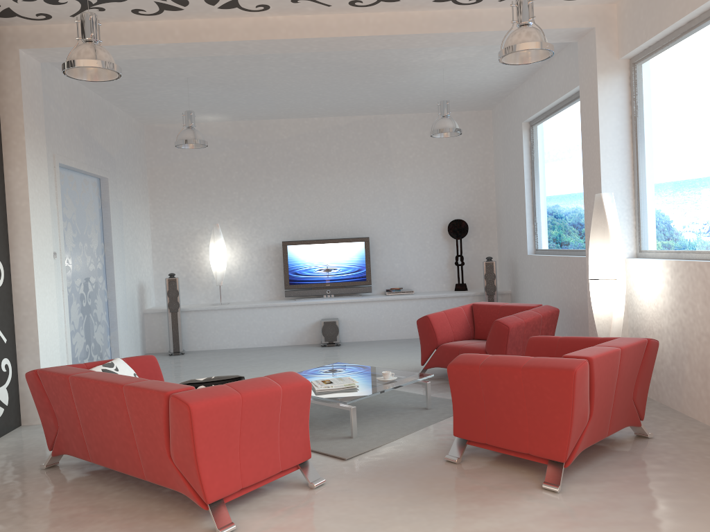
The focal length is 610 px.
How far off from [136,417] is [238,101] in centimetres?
592

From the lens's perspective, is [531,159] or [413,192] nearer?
[531,159]

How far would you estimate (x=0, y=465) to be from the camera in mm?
4391

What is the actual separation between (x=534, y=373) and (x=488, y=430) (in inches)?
22.3

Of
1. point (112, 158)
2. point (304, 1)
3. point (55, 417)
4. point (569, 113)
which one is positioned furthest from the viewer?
point (112, 158)

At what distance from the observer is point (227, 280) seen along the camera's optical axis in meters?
9.75

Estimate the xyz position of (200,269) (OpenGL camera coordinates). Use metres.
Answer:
(-2.44, -0.05, -9.73)

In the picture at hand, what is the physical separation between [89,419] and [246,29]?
11.6ft

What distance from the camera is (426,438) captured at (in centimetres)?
451

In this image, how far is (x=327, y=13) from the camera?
542cm

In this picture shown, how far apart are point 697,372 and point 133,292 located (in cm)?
702

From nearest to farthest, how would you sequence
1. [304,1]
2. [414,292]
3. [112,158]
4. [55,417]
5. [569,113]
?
[55,417] → [304,1] → [569,113] → [112,158] → [414,292]

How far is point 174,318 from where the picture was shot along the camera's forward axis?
8824 mm

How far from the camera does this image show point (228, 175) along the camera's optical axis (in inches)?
382

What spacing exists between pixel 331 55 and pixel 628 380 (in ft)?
14.7

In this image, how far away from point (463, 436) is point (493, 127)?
22.3 ft

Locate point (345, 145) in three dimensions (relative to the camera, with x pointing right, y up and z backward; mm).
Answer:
(-149, 1921, -9765)

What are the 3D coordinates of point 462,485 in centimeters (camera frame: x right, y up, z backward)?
(63, -129, -362)

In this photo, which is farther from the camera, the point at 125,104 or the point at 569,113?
the point at 125,104

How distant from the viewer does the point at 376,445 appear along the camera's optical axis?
440 cm

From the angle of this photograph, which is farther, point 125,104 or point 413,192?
point 413,192

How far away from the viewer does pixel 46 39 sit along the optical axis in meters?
5.36

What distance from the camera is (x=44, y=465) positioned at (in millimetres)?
4263
